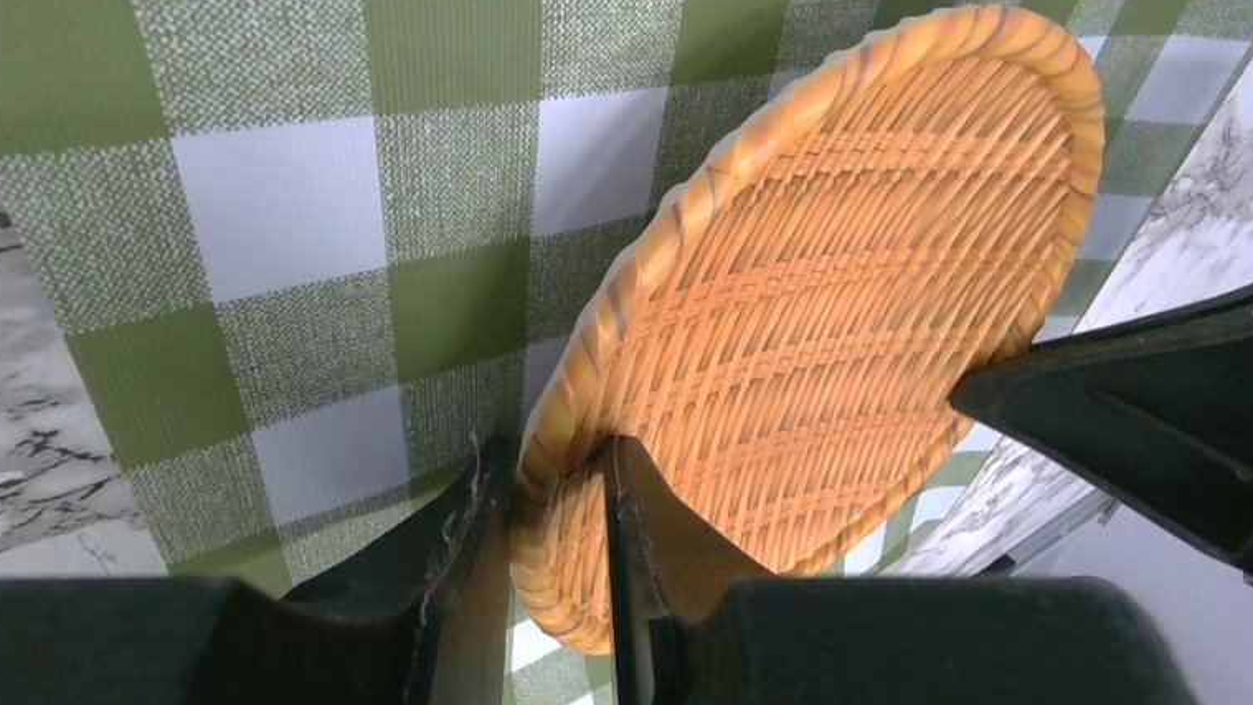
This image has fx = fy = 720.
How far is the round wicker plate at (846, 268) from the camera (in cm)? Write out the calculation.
Physical size: about 17.2 cm
Opposite edges: (560, 639), (1046, 20)
Size in pixels = sqrt((1046 - 560)^2 + (639 - 20)^2) = 787 px
Depth = focal length * physical size / size in pixels = 720 * 17.2 / 787 = 15.7 cm
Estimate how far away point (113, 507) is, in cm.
11.3
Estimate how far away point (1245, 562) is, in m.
0.187
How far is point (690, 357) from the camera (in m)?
0.155
